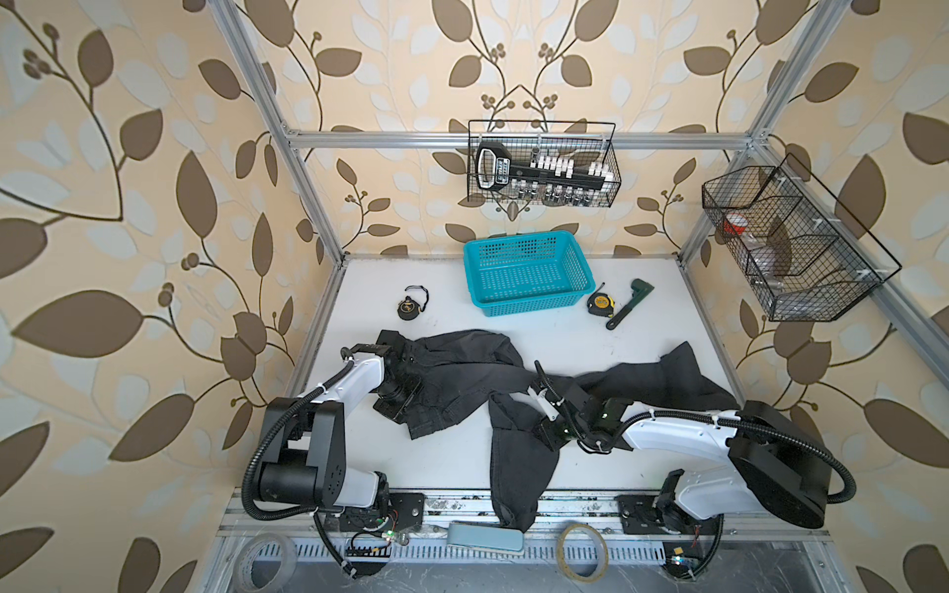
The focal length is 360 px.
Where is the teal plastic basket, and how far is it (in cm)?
(528, 273), 119.2 cm
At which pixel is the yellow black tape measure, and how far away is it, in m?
(600, 304), 1.075 m
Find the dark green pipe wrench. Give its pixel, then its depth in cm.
(641, 289), 112.5 cm
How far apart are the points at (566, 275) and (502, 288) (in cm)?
20.8
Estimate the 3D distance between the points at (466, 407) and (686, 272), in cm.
89.3
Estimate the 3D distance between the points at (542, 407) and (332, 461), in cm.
46.7
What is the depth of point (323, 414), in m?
0.451
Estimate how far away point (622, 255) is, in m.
1.264
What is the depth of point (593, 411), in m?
0.681
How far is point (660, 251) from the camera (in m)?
1.262
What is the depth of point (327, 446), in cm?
44.0
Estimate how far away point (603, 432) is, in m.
0.629
